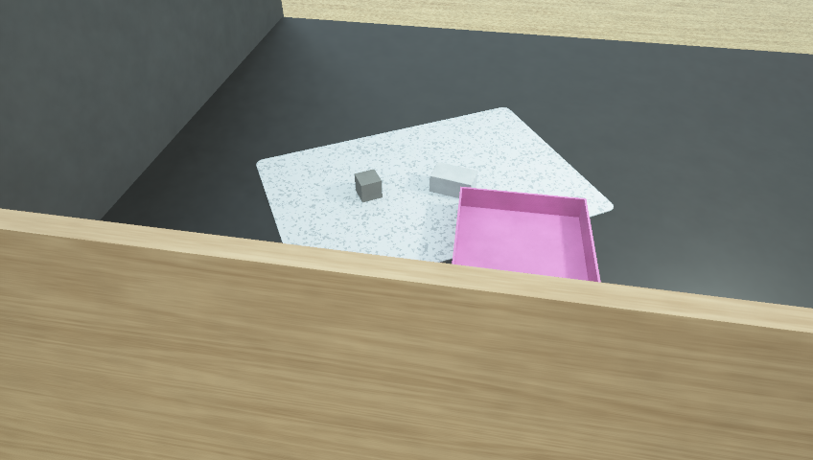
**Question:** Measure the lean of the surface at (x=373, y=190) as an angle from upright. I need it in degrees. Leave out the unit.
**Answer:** 0

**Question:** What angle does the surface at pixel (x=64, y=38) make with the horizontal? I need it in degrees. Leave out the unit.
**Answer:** 90

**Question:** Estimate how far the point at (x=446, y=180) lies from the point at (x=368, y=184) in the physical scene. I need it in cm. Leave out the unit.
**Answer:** 13.8

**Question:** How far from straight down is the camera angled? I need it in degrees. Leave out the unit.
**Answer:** 47

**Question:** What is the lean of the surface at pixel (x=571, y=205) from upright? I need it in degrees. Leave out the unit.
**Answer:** 0

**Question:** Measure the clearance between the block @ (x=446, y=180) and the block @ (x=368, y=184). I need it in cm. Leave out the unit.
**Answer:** 8.7

